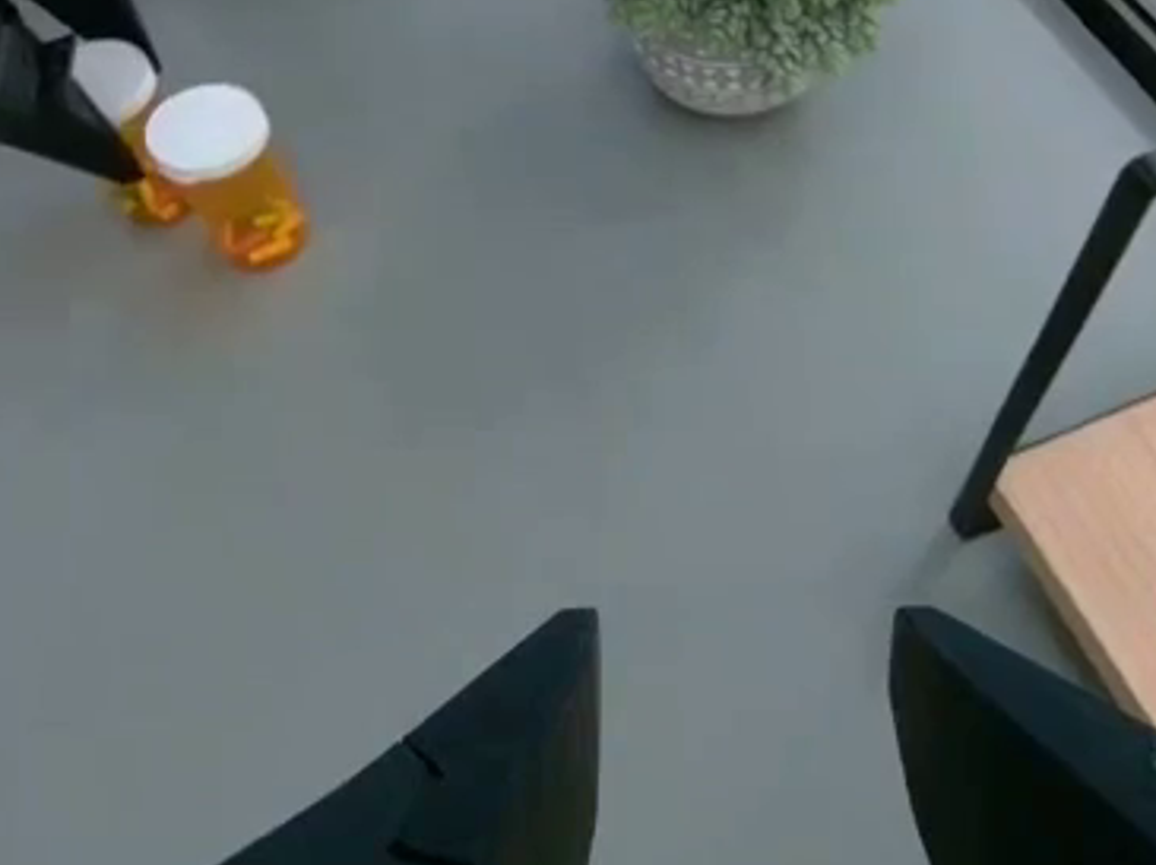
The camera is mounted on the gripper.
Suppose a robot must pull the orange pill bottle located at (x=210, y=147), not push it, so it ends up further off-centre in the image. Which side of the orange pill bottle located at (x=210, y=147) should the gripper hold, left or right? Answer: left
If the robot turns its camera a little to the left, does the orange pill bottle located at (x=210, y=147) move toward the middle of the view? Answer: yes
